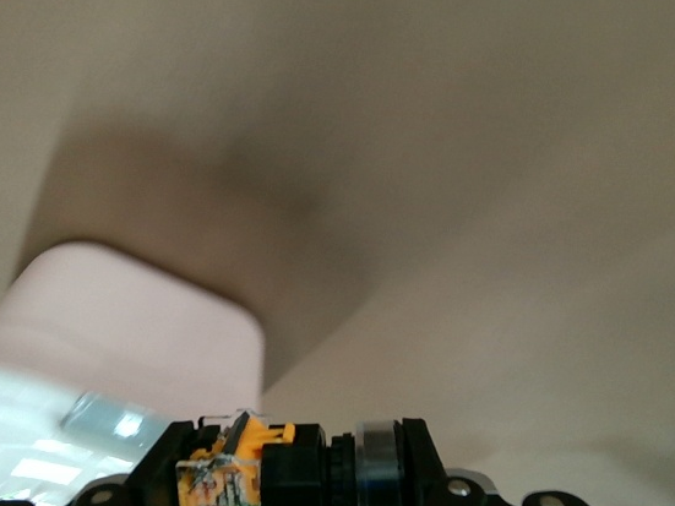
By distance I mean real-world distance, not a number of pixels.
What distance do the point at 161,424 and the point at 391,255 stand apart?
19.8 centimetres

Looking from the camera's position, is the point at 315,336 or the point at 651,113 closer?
the point at 651,113

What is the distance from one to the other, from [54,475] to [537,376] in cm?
41.4

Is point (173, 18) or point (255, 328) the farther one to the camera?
point (255, 328)

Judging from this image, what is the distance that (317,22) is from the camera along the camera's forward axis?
0.254 meters

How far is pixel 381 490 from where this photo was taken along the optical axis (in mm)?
128

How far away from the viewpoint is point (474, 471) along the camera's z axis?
0.611 meters

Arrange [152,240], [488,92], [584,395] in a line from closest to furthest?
[488,92], [152,240], [584,395]

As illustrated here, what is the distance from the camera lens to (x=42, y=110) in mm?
290

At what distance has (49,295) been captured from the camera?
30.3 centimetres

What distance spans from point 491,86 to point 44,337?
0.980ft

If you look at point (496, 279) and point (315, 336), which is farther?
point (315, 336)

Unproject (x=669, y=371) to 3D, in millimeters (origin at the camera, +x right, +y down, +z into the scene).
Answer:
(318, 114, 455)

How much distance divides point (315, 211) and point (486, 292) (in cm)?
15.8

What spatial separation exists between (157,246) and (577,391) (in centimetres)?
42.6

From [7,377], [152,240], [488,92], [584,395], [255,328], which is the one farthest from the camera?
[584,395]

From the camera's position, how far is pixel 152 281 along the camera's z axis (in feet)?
1.181

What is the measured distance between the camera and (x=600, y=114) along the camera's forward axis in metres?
0.285

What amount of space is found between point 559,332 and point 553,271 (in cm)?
7.8

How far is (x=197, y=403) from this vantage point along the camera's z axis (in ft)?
0.988

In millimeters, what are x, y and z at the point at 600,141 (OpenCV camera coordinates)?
(163, -69, 297)

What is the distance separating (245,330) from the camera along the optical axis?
38.9 cm

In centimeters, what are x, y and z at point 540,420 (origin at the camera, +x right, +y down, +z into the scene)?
(22.4, 18.5, 52.0)
